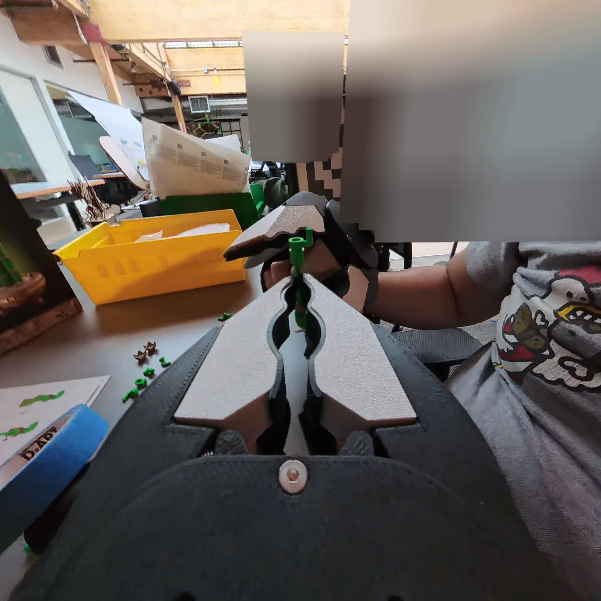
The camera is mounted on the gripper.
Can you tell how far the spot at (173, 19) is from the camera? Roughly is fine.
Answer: 448 centimetres.
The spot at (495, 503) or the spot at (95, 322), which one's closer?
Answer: The spot at (495, 503).
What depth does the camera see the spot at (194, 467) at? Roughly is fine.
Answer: 5 centimetres.
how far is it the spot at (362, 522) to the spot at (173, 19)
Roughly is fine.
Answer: 708 centimetres.
